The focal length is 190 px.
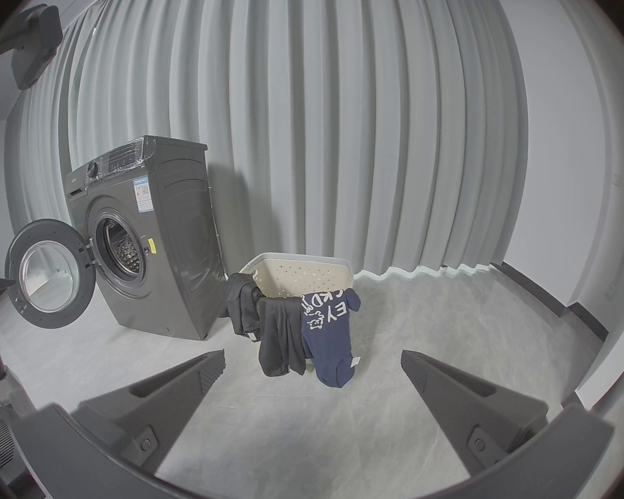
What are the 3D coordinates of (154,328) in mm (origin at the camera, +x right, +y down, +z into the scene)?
(-756, 370, 697)

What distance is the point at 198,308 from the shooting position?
0.72 metres

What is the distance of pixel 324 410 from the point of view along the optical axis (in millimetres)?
492

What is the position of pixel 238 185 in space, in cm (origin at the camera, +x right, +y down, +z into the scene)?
(-43.1, -37.9, 104.4)

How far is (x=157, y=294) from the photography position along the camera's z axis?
61.4 cm

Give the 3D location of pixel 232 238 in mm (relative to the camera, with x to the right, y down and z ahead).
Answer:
(-496, -68, 1126)

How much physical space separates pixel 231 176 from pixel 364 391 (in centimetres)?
122.6

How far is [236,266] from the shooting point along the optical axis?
120.0 cm

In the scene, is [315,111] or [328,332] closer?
[328,332]

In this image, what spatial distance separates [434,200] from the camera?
1.11m

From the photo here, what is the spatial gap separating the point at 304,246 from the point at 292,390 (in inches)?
32.78

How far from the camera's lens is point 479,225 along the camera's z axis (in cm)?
114.9

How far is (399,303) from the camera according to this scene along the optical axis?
1.00 m

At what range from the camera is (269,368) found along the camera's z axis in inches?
22.60

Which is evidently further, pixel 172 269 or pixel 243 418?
pixel 172 269

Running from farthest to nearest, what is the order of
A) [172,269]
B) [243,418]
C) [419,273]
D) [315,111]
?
1. [419,273]
2. [315,111]
3. [172,269]
4. [243,418]

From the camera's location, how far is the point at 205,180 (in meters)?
0.79

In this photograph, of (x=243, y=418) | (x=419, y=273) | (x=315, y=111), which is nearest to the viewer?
(x=243, y=418)

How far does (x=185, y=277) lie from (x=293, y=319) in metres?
0.46

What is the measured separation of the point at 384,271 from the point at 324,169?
2.556 ft

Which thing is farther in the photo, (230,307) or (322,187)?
(322,187)

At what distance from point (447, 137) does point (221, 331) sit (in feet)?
5.55

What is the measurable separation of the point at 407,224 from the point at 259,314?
106.6cm
